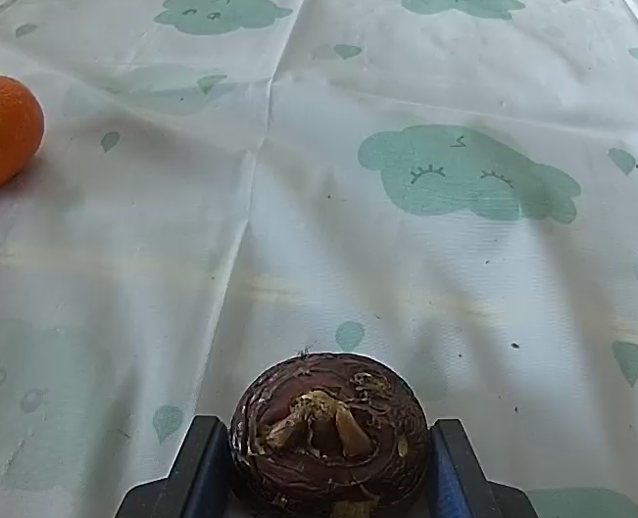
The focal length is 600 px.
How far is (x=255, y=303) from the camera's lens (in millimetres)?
152

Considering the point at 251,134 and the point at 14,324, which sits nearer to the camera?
the point at 14,324

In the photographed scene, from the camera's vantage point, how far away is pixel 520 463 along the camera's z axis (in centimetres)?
12.3

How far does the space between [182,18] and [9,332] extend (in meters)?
0.18

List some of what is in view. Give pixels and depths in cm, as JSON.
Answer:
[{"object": "bench", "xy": [418, 85], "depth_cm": 22.1}, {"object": "dark brown fruit", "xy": [328, 462], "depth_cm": 10.4}]

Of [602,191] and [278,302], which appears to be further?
[602,191]

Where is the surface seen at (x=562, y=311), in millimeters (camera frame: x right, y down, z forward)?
(65, 14, 151)

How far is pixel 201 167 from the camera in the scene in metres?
0.19

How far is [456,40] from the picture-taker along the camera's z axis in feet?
0.81

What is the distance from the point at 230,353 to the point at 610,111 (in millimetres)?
176

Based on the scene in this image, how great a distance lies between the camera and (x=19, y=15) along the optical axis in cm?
27.7

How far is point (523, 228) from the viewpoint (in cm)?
17.1

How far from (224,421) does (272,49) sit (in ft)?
0.54

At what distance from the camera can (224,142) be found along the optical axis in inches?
7.72

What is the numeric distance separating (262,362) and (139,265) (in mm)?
47

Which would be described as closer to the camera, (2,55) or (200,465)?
(200,465)

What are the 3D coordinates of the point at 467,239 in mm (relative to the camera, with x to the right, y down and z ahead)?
(42, -6, 167)

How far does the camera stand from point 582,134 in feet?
0.67
